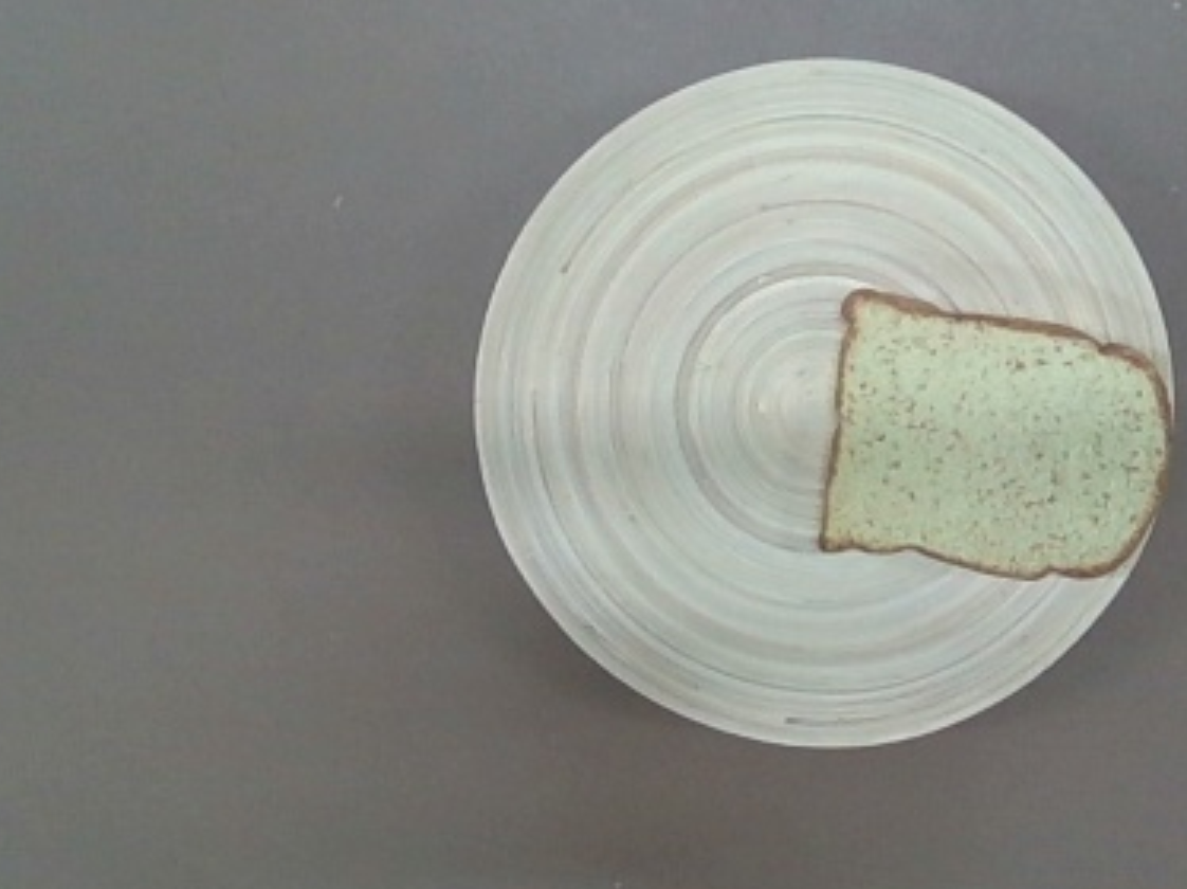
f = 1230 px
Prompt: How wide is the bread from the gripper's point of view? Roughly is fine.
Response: Maybe 139 mm.

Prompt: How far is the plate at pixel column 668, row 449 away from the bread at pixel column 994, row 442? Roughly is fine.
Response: I get 146 mm.

